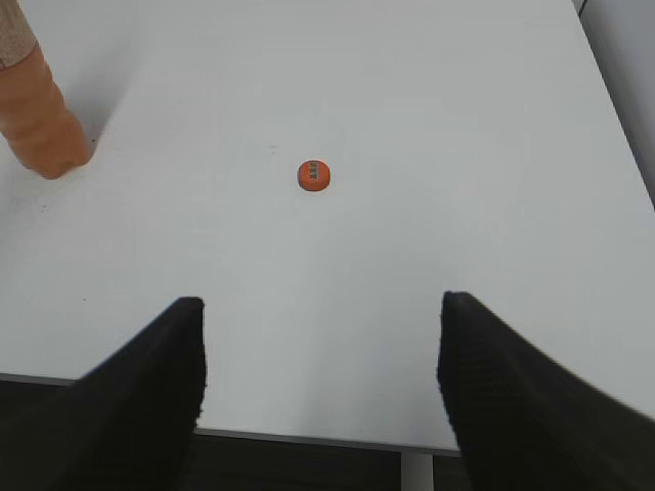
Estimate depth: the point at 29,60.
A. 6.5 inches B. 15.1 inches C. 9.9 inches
B. 15.1 inches
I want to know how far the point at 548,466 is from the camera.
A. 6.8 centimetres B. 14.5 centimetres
A. 6.8 centimetres
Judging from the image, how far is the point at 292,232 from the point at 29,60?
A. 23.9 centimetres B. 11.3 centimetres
A. 23.9 centimetres
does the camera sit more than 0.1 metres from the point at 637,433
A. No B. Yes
A. No
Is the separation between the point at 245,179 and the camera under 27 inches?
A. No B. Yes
B. Yes
